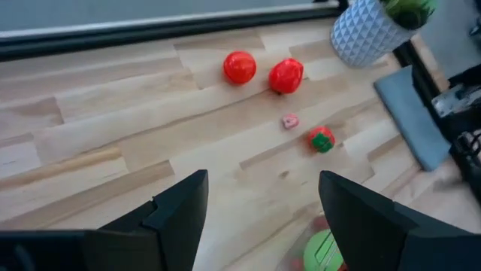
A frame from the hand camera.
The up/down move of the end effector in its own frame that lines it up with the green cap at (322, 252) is 8 inches down.
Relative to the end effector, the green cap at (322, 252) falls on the right.
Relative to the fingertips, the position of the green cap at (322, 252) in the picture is lower.
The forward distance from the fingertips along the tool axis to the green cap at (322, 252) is 6 inches.
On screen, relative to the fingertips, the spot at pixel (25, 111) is higher.
